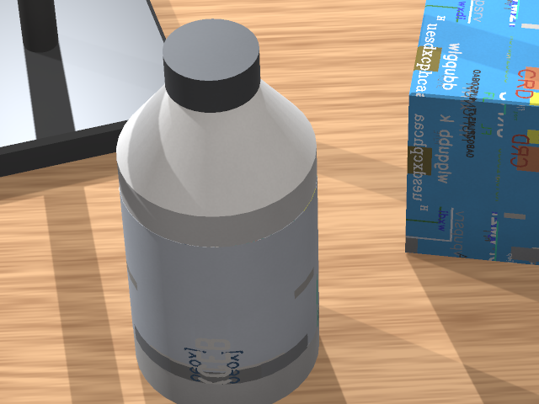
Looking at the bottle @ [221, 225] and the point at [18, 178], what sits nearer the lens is the bottle @ [221, 225].
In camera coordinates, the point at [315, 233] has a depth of 73 cm.
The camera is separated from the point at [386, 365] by 77 cm.
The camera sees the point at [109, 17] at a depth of 89 cm.
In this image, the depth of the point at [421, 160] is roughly 78 cm.
